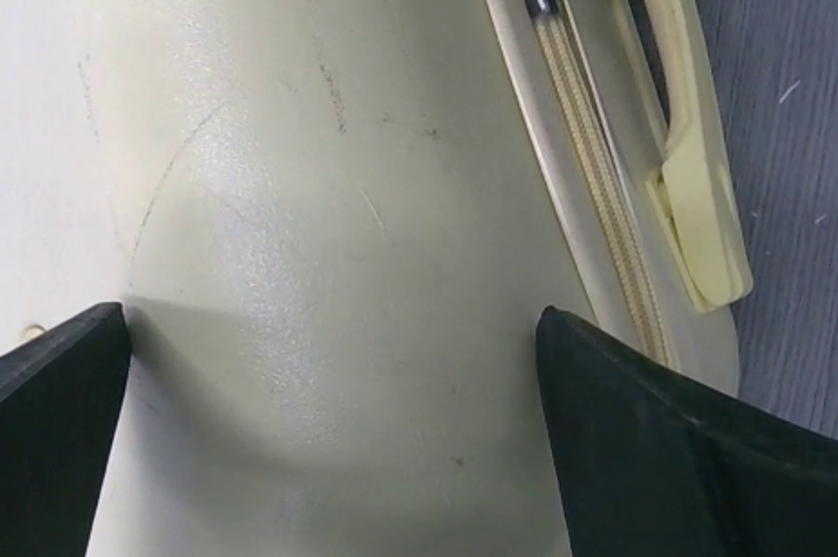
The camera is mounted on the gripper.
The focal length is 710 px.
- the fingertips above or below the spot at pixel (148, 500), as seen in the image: above
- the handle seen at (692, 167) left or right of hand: right
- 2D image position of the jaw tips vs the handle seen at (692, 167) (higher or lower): lower
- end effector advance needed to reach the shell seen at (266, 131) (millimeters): 37
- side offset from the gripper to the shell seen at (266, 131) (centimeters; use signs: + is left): +1.4
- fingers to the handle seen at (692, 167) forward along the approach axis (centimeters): 7.0
